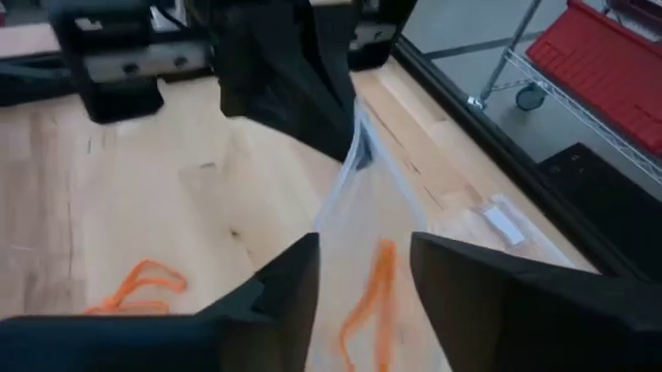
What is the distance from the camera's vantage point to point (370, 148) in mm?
145

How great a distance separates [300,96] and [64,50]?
0.087m

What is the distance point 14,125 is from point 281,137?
0.301 metres

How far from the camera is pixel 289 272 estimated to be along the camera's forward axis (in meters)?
0.076

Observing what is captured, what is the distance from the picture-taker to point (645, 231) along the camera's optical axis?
559mm

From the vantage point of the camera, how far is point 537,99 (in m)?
1.603

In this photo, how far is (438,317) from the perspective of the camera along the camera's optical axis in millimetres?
81

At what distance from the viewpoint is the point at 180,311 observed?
276 mm

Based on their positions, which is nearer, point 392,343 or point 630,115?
point 392,343

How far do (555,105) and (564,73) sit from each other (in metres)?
0.653

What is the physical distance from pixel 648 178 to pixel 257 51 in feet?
4.058

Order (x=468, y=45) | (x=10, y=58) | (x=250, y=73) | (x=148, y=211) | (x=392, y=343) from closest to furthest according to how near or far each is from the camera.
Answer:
(x=250, y=73) → (x=392, y=343) → (x=148, y=211) → (x=10, y=58) → (x=468, y=45)

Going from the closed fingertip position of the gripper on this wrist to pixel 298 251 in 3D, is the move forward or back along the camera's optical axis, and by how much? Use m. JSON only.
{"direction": "back", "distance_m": 0.021}

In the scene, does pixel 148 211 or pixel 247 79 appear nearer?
pixel 247 79

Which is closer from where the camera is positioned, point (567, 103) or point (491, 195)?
point (491, 195)

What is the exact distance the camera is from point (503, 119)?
1592 millimetres

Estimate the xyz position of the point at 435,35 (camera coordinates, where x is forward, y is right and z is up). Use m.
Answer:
(2.045, 0.631, 0.935)

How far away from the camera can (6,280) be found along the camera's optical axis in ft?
0.911

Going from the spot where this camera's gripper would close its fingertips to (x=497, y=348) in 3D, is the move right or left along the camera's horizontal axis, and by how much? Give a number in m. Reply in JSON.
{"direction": "right", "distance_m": 0.019}

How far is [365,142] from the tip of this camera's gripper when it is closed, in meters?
0.053

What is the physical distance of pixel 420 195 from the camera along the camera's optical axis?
1.228 feet

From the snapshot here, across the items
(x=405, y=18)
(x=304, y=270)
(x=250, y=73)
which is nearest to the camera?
(x=304, y=270)

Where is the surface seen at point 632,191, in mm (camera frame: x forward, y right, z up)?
(614, 554, -7)

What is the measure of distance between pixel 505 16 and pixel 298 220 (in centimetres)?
262.2

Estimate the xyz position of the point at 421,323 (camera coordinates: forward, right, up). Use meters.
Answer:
(0.289, 0.077, -0.118)

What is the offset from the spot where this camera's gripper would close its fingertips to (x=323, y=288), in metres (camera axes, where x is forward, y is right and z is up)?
(0.189, -0.019, -0.071)

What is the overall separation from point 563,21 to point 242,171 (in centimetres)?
127.2
